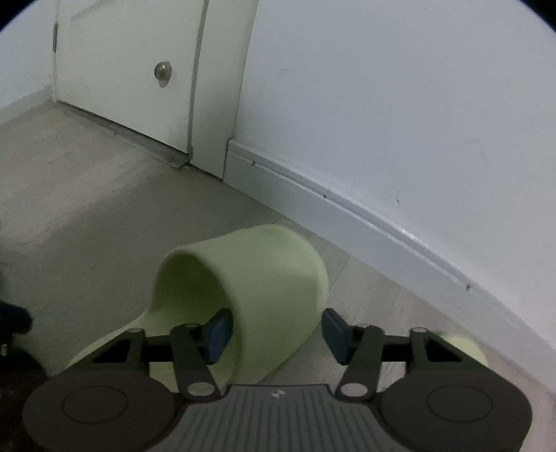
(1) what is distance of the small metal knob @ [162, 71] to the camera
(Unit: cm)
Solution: roughly 30.8cm
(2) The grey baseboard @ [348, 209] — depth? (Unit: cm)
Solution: roughly 29.3cm
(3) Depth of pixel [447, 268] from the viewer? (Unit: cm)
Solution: roughly 25.3cm
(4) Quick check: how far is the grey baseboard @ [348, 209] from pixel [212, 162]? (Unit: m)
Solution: roughly 0.210m
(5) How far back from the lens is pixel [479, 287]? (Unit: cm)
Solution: roughly 23.8cm
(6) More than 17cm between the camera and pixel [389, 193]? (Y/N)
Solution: Y
